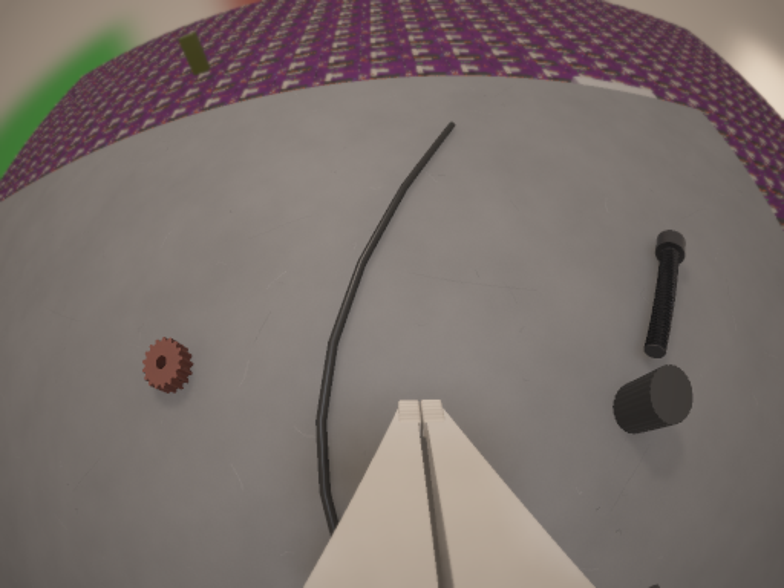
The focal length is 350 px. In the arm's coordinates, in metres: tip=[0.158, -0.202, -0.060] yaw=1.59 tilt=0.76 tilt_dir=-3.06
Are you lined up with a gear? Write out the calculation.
Gear: at (173, 368)
Going straight down, the gripper lands at: (419, 409)
Error right in the picture ~ -0.111 m
Error up in the picture ~ 0.012 m
Picture right, in the arm's axes = (cos(yaw), sin(yaw)) = (cos(1.59), sin(1.59)) = (-0.019, 1.000)
Picture up, in the arm's axes = (-sin(yaw), cos(yaw)) = (-1.000, -0.019)
Move = error right * picture right + error up * picture up = -0.111 * (-0.019, 1.000) + 0.012 * (-1.000, -0.019) = (-0.010, -0.111) m
Target = tip + move = (0.158, -0.202) + (-0.010, -0.111) = (0.148, -0.313) m
Distance to move = sqrt((-0.010)**2 + (-0.111)**2) = 0.111 m
Lined up (within 0.02 m)? 0.111 >= 0.02, so no
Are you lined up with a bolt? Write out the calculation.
Bolt: at (665, 291)
Going straight down, the gripper lands at: (419, 409)
Error right in the picture ~ 0.124 m
Error up in the picture ~ 0.042 m
Picture right, in the arm's axes = (cos(yaw), sin(yaw)) = (cos(1.59), sin(1.59)) = (-0.019, 1.000)
Picture up, in the arm's axes = (-sin(yaw), cos(yaw)) = (-1.000, -0.019)
Move = error right * picture right + error up * picture up = 0.124 * (-0.019, 1.000) + 0.042 * (-1.000, -0.019) = (-0.044, 0.123) m
Target = tip + move = (0.158, -0.202) + (-0.044, 0.123) = (0.114, -0.079) m
Distance to move = sqrt((-0.044)**2 + 0.123**2) = 0.131 m
Lined up (within 0.02 m)? 0.131 >= 0.02, so no
